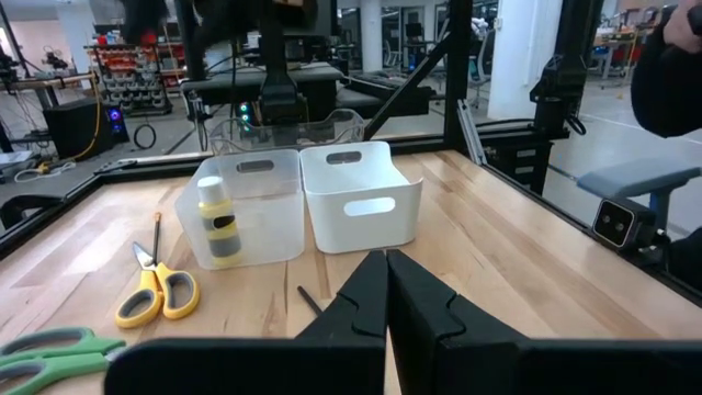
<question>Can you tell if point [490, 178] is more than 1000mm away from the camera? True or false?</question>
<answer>False.</answer>
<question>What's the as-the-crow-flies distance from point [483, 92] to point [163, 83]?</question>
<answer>4471mm or so.</answer>
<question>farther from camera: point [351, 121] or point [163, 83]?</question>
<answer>Point [163, 83] is the more distant one.</answer>
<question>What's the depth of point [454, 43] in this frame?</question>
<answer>699mm from the camera.</answer>
